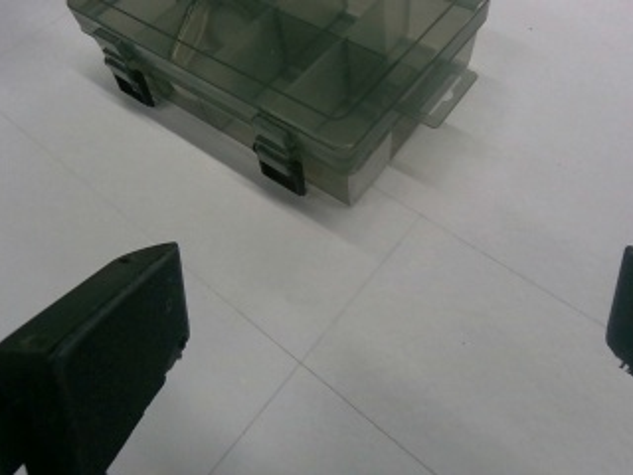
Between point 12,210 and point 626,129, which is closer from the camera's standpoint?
point 626,129

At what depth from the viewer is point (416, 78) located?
0.640 feet

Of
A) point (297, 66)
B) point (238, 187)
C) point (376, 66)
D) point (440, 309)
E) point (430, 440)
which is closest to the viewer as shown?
point (430, 440)

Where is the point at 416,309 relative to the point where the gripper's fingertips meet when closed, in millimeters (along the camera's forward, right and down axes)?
(81, 26, 26)

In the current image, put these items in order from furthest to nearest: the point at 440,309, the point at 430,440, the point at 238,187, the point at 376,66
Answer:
1. the point at 238,187
2. the point at 376,66
3. the point at 440,309
4. the point at 430,440

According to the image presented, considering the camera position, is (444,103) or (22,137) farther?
(22,137)

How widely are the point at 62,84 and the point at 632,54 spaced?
1.189 feet

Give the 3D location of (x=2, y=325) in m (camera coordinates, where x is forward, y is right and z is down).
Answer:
(0.218, -0.149, 0.042)

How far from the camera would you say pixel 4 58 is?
0.31 meters

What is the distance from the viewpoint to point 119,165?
0.26 meters

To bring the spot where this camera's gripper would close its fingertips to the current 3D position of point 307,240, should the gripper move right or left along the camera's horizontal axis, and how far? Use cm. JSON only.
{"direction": "left", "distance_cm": 2.3}

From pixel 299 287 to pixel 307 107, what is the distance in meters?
0.08

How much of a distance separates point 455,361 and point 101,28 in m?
0.25

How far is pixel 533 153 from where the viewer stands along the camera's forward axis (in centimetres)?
22.2

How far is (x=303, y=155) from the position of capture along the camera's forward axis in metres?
0.20

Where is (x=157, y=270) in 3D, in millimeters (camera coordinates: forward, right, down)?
(82, -29, 6)

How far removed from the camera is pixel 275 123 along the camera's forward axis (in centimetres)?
19.2

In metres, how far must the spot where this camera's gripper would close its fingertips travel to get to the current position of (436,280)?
0.10

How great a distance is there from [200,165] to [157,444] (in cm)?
14.2

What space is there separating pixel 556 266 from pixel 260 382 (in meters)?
0.14

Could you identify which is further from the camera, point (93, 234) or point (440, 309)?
point (93, 234)

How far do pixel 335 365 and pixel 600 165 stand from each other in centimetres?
17.1

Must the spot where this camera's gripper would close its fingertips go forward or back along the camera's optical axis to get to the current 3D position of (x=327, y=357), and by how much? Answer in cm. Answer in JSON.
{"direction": "forward", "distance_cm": 7.7}

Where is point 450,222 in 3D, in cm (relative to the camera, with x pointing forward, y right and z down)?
(21.0, 6.7, -0.7)

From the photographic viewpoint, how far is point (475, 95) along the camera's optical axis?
24.5 centimetres

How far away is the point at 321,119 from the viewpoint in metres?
0.19

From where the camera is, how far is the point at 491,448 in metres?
0.16
